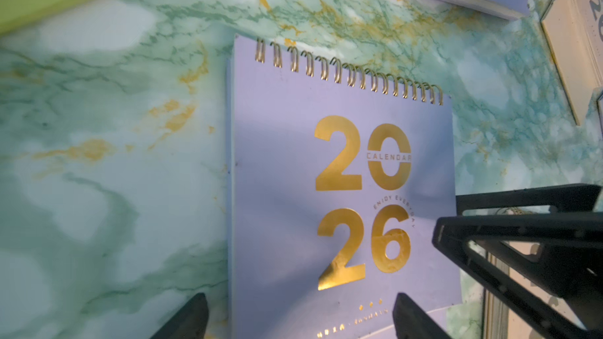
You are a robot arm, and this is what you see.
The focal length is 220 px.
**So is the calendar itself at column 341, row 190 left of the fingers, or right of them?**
right

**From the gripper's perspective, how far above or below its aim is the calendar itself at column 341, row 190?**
2.9 cm up

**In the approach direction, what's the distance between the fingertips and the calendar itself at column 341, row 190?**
about 4.2 cm

